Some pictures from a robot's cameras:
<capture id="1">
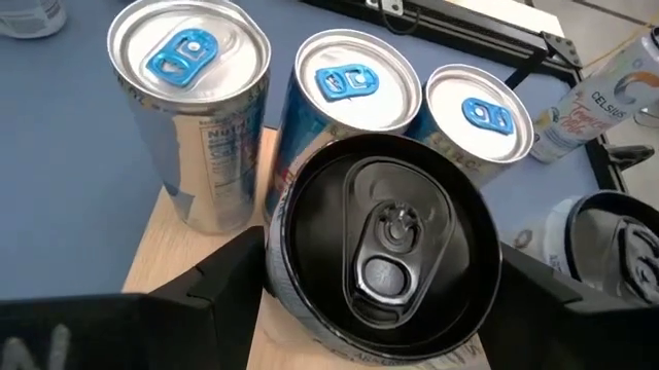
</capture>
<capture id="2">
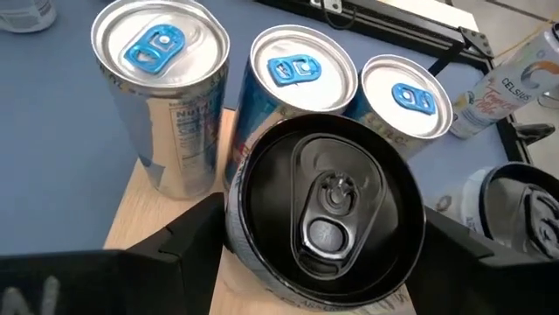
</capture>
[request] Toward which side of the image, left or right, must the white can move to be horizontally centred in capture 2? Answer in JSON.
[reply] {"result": "right"}
